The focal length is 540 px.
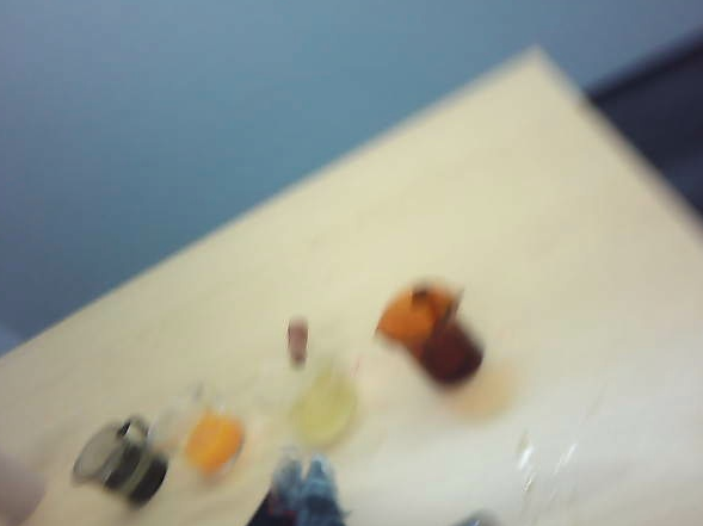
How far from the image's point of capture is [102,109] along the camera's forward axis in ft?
6.129

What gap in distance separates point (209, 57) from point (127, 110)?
35.9 centimetres

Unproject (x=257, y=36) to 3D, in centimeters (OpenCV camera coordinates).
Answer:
(-29.7, -71.5, 171.7)

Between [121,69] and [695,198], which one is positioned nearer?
[695,198]

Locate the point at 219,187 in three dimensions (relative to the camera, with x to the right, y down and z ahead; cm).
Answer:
(-50.7, -28.8, 208.3)

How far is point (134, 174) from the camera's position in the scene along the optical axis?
6.681ft

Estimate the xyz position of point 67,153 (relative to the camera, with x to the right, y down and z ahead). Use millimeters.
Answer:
(-1025, -396, 1978)

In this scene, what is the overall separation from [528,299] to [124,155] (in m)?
1.884

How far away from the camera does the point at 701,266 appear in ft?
1.174

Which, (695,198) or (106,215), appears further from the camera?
(106,215)

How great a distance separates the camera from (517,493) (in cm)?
31.8

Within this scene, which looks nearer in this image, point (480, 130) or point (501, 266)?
point (501, 266)

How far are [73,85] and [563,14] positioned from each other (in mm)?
1605

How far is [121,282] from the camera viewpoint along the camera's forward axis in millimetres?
2397

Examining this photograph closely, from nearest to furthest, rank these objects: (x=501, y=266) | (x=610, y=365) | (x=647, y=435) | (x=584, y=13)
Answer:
(x=647, y=435), (x=610, y=365), (x=501, y=266), (x=584, y=13)

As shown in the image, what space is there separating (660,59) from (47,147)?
2.141 m

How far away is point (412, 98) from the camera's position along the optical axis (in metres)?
1.862

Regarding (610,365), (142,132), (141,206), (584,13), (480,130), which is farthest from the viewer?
(141,206)

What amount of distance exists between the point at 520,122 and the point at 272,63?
1.334 metres

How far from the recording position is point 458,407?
1.264 ft

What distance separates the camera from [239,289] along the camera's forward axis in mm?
707

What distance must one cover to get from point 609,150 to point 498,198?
0.106m

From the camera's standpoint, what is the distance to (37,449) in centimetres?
71.3
